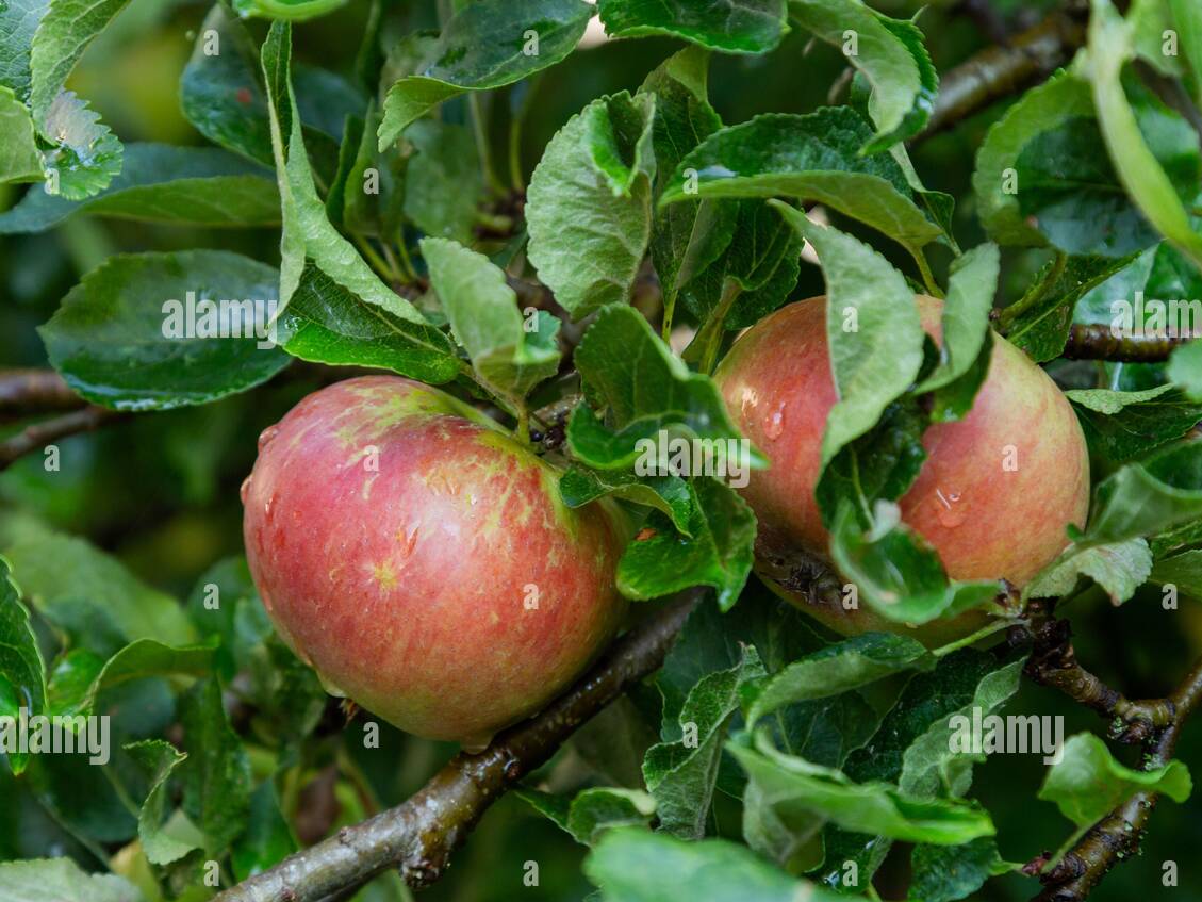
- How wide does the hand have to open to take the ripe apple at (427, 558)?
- 7.4 cm.
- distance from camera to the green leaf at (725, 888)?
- 30.8 cm.
